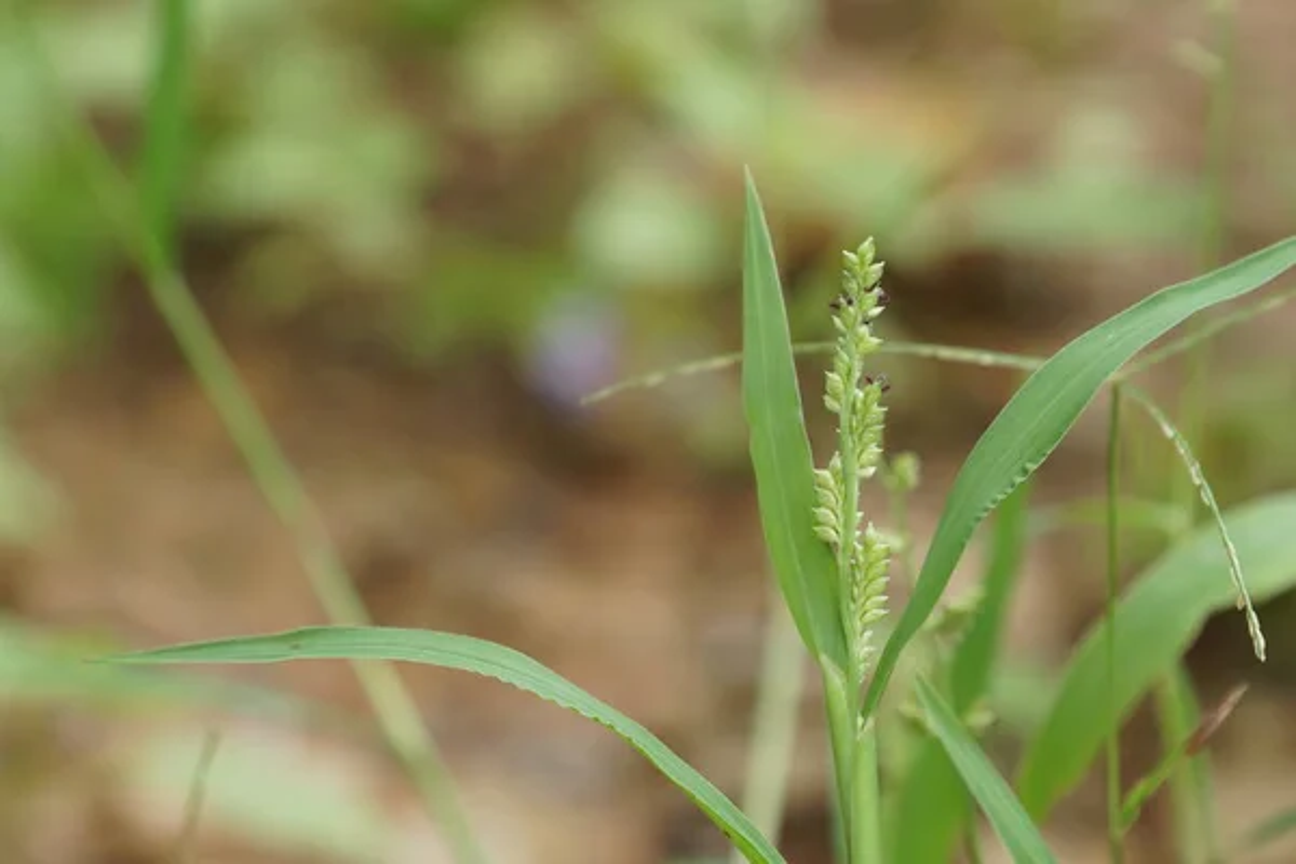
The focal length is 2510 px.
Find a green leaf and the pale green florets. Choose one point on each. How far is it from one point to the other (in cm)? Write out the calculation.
Green leaf: pixel (783, 448), depth ≈ 33.3 cm
Pale green florets: pixel (858, 452), depth ≈ 31.3 cm
Offset in the image plane ≈ 0.8 cm
Depth offset = 33.3 - 31.3 = 2.0 cm
Distance = √(offset in the image plane² + depth offset²) = √(0.8² + 2.0²) = 2.2 cm
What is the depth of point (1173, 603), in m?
0.400
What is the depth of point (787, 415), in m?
0.334
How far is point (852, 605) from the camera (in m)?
0.321
